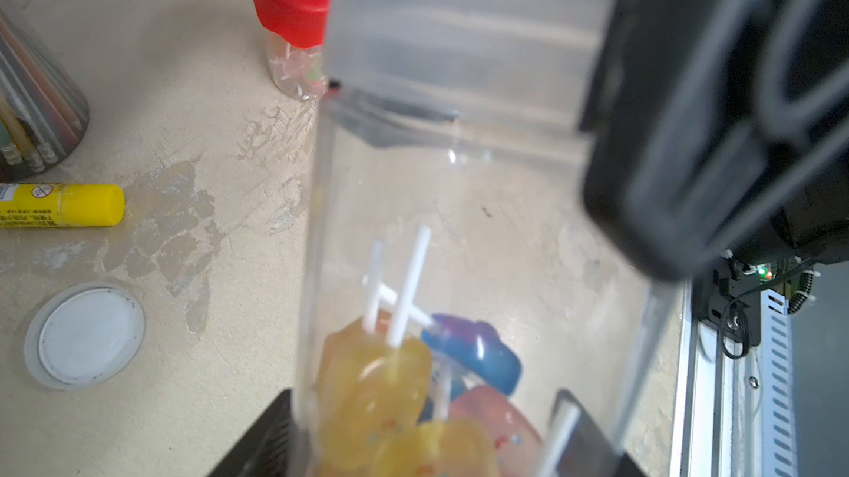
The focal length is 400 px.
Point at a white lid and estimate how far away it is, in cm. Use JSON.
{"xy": [86, 329], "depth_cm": 23.5}
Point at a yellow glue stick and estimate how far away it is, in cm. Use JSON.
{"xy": [4, 211], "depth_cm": 22.7}
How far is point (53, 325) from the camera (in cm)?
23.1
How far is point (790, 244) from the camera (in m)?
0.337
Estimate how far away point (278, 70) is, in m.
0.306
